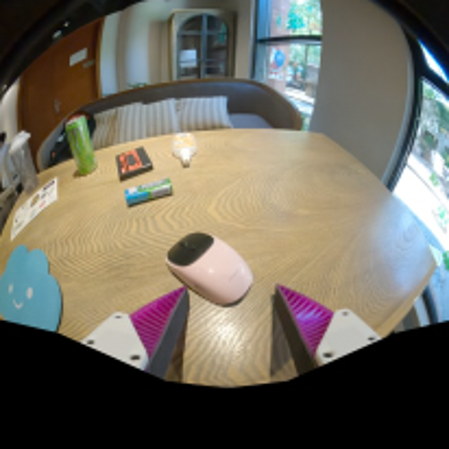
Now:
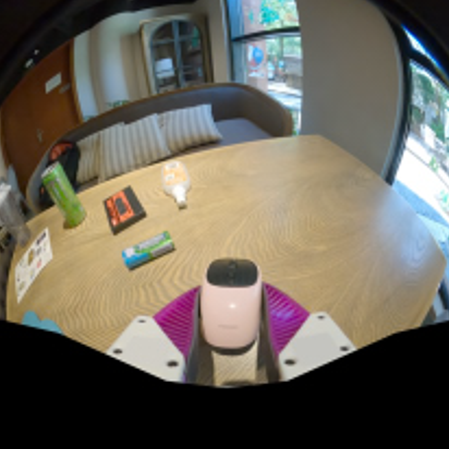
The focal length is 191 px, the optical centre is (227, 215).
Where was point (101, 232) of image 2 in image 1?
[108, 179]
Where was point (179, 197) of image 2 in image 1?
[185, 156]
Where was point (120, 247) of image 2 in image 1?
[124, 188]
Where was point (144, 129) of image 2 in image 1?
[161, 111]
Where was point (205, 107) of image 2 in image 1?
[222, 99]
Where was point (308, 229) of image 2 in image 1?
[294, 196]
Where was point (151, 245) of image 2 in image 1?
[153, 185]
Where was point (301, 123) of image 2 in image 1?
[310, 125]
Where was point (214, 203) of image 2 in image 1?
[214, 166]
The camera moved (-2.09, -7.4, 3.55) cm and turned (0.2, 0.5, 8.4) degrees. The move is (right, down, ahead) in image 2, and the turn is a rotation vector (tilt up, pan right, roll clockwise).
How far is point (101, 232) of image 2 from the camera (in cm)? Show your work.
Same point in image 1: (108, 179)
Lens distortion: too large to triangulate
Depth by eye ~ 32.5 cm
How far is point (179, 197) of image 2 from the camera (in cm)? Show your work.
Same point in image 1: (185, 156)
Lens distortion: small
Without the rotation = (185, 156) rotated by (-0.2, -0.5, -8.4) degrees = (175, 163)
Shift in y = 163 - 197 = -34 px
Pixels from centre = 163 - 215 = -52 px
Depth = (focal length * move down - pixels from centre * move ahead) / shift = (191 * (-7.4) - (-52) * 3.55) / (-34) = (-1413.4 - (-184.6)) / (-34) = -1228.8 / (-34) = 36.1 cm
